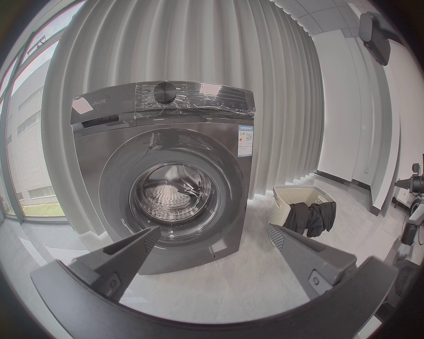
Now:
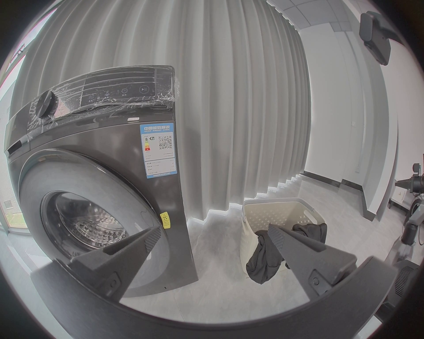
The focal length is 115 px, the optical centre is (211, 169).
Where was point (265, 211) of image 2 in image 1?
[288, 195]
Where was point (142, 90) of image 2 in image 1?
[241, 105]
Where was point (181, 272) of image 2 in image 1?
[232, 238]
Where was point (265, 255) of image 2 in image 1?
[295, 219]
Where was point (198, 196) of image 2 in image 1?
hidden
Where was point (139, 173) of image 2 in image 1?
[234, 153]
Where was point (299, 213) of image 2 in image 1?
[314, 198]
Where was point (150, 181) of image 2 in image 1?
[239, 159]
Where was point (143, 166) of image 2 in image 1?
[237, 149]
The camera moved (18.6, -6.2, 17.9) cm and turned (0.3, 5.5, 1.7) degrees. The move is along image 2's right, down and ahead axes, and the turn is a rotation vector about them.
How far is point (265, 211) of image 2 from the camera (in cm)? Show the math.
Same point in image 1: (288, 195)
Lens distortion: too large to triangulate
Depth by eye ≈ 59.3 cm
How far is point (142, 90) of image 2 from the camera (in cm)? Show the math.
Same point in image 1: (241, 105)
Lens distortion: too large to triangulate
Depth by eye ≈ 16.7 cm
